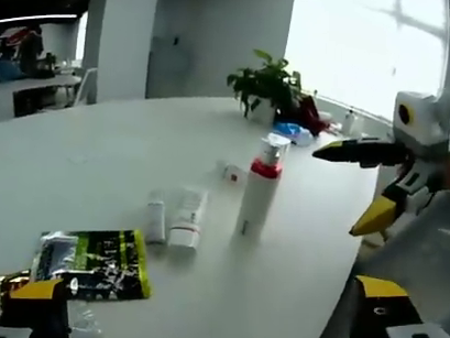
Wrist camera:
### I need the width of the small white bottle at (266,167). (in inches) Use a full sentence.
The breadth of the small white bottle at (266,167) is about 1.5 inches.

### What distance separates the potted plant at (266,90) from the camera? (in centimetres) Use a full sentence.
Measured from the camera, the potted plant at (266,90) is 98.4 centimetres away.

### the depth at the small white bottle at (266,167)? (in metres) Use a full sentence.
The small white bottle at (266,167) lies at roughly 0.295 metres from the camera.

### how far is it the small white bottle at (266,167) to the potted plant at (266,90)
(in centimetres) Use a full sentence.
The small white bottle at (266,167) and the potted plant at (266,90) are 80.6 centimetres apart.

